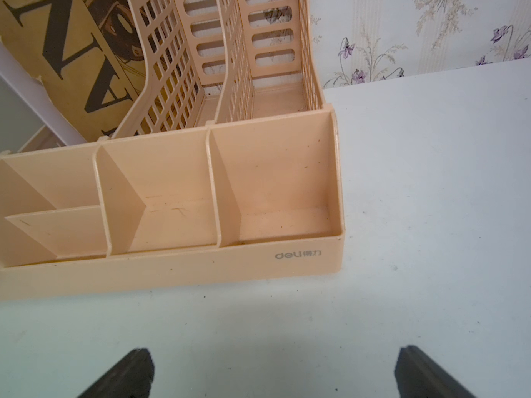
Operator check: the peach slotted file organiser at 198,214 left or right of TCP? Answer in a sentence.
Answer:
Relative to the gripper, the peach slotted file organiser at 198,214 is on the left.
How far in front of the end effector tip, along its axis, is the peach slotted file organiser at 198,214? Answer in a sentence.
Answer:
The approach-axis offset between the TCP and the peach slotted file organiser at 198,214 is 126 millimeters.
